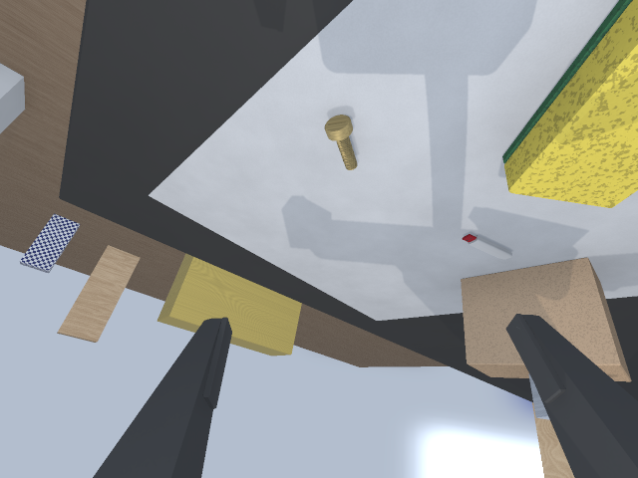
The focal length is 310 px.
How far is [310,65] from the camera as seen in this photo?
15.6cm

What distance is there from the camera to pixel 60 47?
3.991ft

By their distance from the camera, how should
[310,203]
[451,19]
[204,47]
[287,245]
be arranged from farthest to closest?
1. [287,245]
2. [310,203]
3. [204,47]
4. [451,19]

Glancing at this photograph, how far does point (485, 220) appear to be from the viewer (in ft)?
0.776

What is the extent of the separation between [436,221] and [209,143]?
6.99 inches

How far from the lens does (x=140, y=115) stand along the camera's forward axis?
0.204m

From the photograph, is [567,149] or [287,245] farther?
[287,245]

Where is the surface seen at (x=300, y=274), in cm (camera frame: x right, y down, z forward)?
(-2.2, 4.3, 38.0)

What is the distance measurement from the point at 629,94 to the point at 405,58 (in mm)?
86

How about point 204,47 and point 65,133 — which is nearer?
point 204,47

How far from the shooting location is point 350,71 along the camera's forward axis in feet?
0.509

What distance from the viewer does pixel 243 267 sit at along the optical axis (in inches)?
15.45

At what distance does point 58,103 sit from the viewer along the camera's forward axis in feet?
4.816

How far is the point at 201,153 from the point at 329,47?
0.398 ft

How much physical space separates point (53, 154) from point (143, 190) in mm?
2118

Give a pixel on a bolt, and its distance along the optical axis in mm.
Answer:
(340, 133), 171 mm

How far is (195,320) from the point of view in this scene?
182.9cm

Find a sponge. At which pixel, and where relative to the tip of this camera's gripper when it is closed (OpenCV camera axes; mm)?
(586, 123), offset (89, -80, 6)

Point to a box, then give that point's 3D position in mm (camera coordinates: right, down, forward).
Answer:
(547, 298), at (190, 49, 260)

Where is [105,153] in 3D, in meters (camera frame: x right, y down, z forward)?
(-0.166, -0.066, 0.244)
